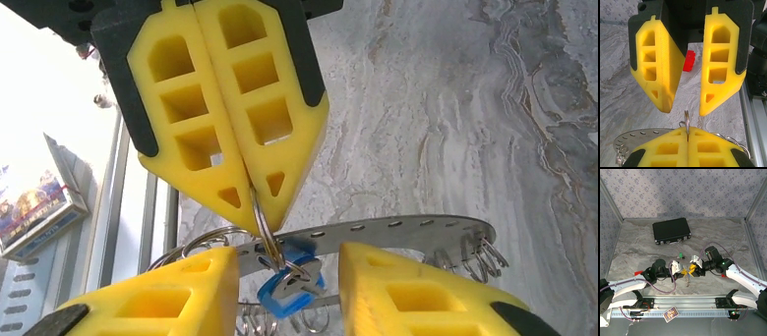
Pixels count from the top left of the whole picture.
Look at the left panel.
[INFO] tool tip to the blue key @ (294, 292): 3.1 cm
